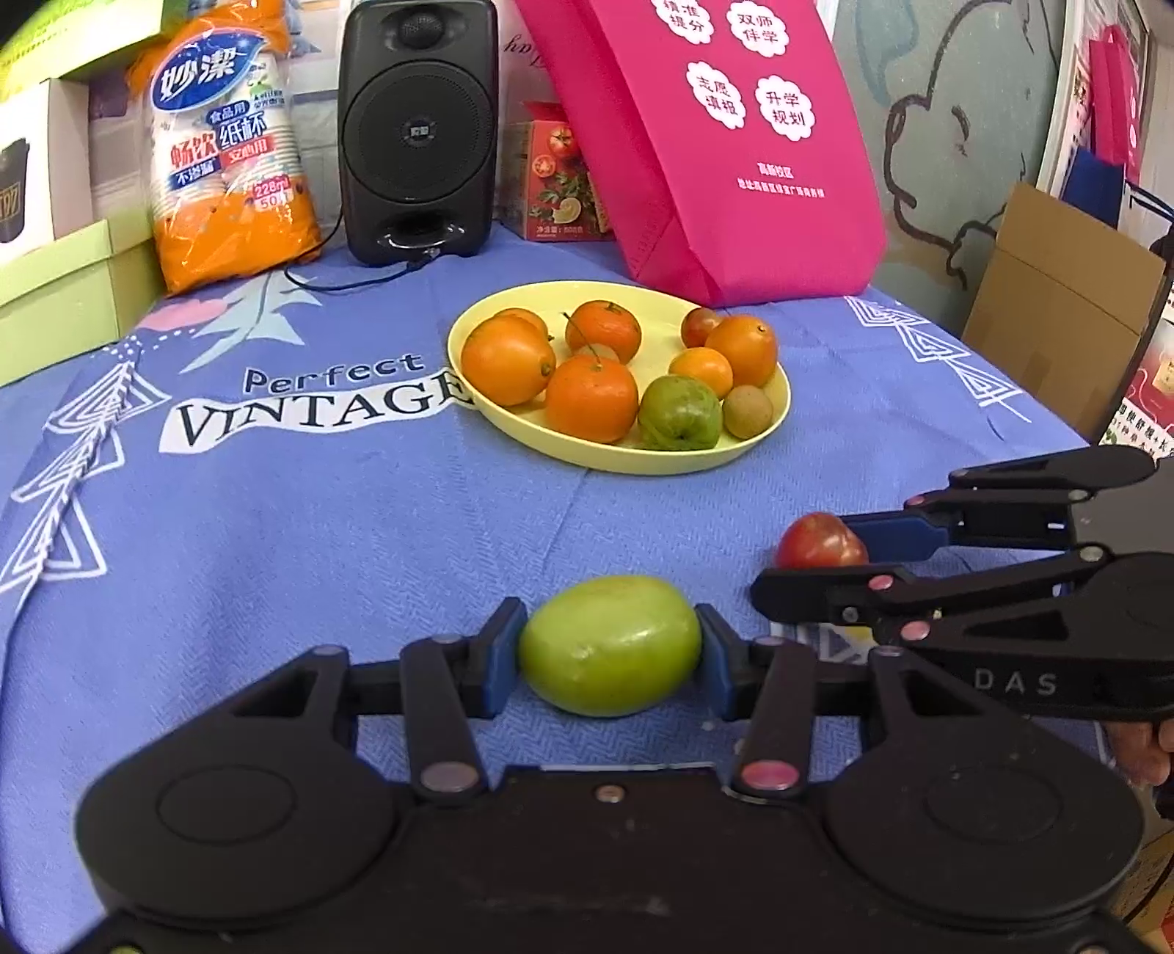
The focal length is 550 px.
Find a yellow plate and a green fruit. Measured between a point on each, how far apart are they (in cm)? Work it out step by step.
Yellow plate: at (513, 423), depth: about 23.7 cm
Green fruit: at (610, 644), depth: about 12.5 cm
Difference in the image plane: about 7.7 cm
Depth difference = 23.7 - 12.5 = 11.2 cm
Total distance = sqrt(difference in the image plane^2 + depth difference^2) = sqrt(7.7^2 + 11.2^2) = 13.6 cm
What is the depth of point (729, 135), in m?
0.400
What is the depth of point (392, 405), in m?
0.259
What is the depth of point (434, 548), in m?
0.188
